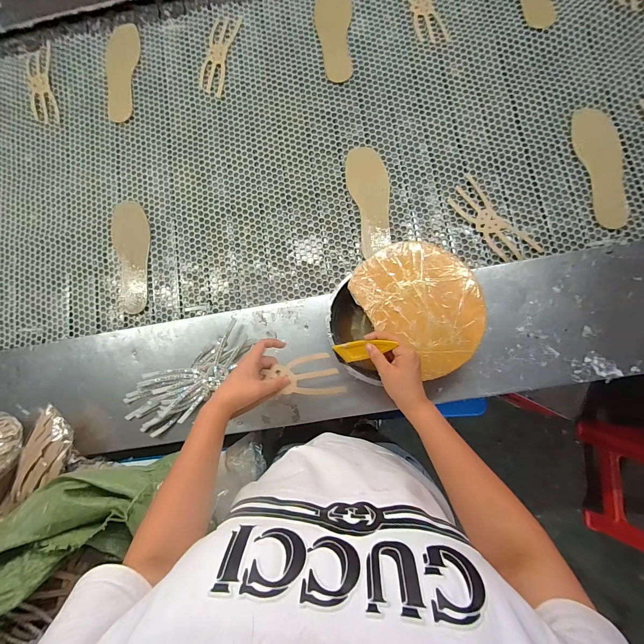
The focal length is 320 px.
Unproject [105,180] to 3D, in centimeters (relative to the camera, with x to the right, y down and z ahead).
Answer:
(-51.7, -33.9, 76.9)

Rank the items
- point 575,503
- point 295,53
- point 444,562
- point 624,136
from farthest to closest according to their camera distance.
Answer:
point 575,503 → point 295,53 → point 624,136 → point 444,562

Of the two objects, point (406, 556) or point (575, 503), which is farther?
point (575, 503)

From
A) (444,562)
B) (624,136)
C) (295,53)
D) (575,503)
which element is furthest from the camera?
(575,503)

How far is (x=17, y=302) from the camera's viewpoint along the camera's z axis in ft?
2.449

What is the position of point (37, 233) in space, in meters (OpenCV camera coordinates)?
(-0.682, -0.212, 0.773)

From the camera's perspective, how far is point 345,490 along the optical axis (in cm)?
32.6

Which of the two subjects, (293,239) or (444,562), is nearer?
(444,562)

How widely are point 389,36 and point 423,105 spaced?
0.196 m

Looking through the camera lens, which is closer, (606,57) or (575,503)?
(606,57)

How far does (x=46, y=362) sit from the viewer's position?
694 mm

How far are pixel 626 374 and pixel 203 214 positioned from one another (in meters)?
0.899

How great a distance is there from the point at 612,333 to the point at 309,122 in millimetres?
752

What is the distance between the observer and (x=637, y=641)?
1.119m

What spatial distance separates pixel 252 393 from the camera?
485 millimetres

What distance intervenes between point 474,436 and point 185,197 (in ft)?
4.244

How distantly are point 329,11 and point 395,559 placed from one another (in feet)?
3.460

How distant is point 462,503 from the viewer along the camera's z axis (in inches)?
15.71

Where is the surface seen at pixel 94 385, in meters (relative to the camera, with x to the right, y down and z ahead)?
(-0.474, 0.133, 0.670)

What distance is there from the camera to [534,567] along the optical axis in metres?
0.336

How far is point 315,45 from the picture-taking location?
0.766 metres

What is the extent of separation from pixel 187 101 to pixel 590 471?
1772 mm

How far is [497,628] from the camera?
0.194 metres
